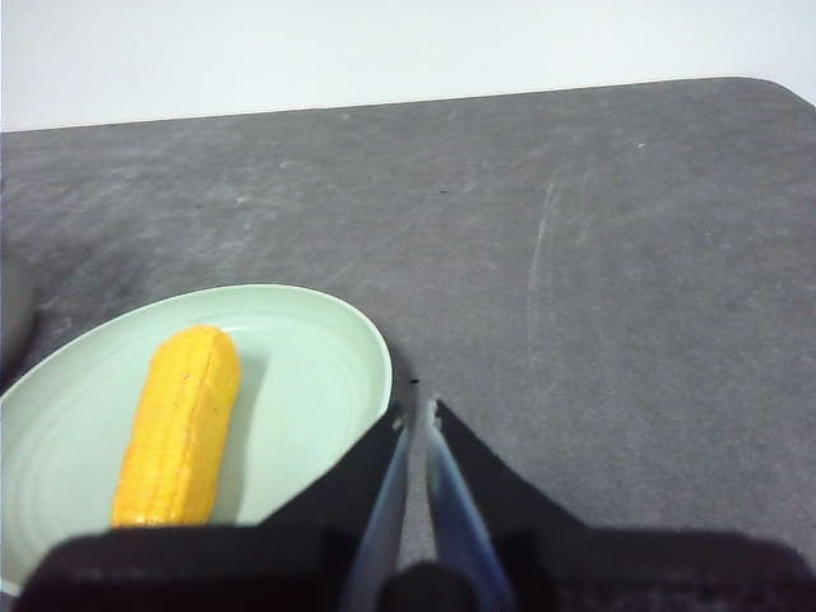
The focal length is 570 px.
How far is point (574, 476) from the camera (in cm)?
25.4
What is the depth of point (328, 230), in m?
0.475
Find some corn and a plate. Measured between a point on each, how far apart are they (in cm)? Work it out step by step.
Corn: at (180, 429), depth ≈ 24.7 cm
Plate: at (325, 370), depth ≈ 32.0 cm
Gap in the image plane ≈ 5.3 cm
Depth gap = 32.0 - 24.7 = 7.3 cm
Distance = √(gap in the image plane² + depth gap²) = √(5.3² + 7.3²) = 9.0 cm
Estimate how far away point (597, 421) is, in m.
0.279
